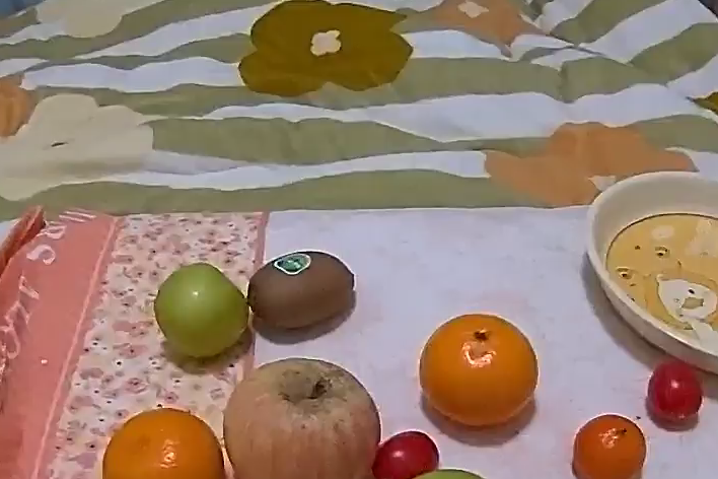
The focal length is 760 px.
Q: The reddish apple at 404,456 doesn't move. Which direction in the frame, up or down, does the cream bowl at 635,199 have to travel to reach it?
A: Down.
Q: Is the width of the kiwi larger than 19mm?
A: Yes.
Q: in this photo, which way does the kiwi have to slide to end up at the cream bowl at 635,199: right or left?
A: Right.
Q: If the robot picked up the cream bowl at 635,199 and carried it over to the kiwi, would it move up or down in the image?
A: Down.
